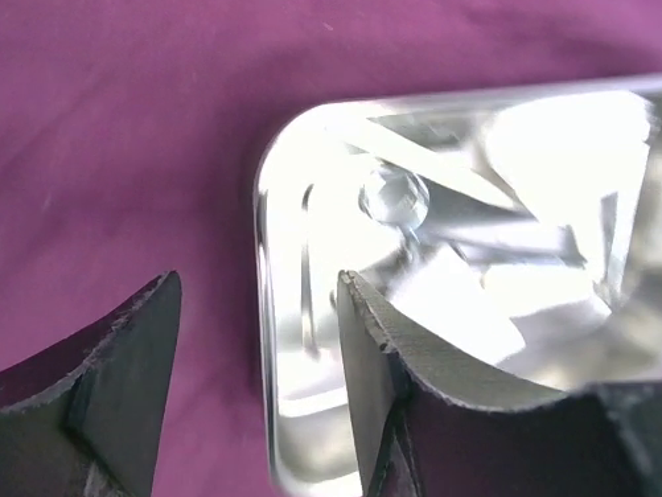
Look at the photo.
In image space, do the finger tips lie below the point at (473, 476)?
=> no
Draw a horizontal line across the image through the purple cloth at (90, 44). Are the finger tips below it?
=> yes
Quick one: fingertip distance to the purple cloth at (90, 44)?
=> roughly 10.0 centimetres
